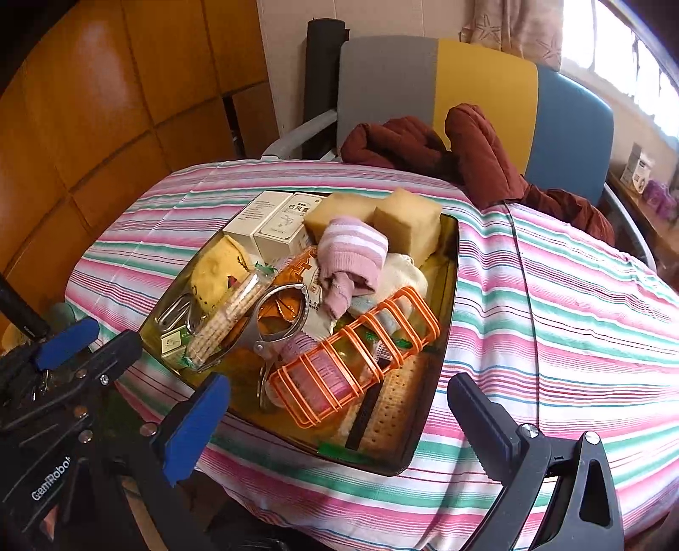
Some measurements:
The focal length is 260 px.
Which of the two, the dark red garment at pixel x=458, y=148 or the pink striped sock at pixel x=354, y=254, is further from the camera? Tell me briefly.
My answer is the dark red garment.
How far into the scene is the metal squeezer at pixel x=279, y=314, counting from the camera, in inches? No need to be exact. Tell me briefly.
Looks like 9 in.
How far is the surface at x=161, y=336 from me, looking through this camera, in inches? No need to be exact. Tell me briefly.
Roughly 9 in from the viewpoint.
Please tell me the depth of the surface at x=336, y=265 as seen from the camera. I need it in inches. No need to be exact. Tell me briefly.
The camera is 8 in from the surface at x=336, y=265.
Can you estimate how far the surface at x=487, y=430 is from the pink striped sock at pixel x=354, y=254, in inches? No need to be exact. Tell me briefly.
roughly 6 in
From where the camera sits, does the surface at x=162, y=184 lie nearer than the surface at x=123, y=380? Write 1 for yes and 0 for no.
0
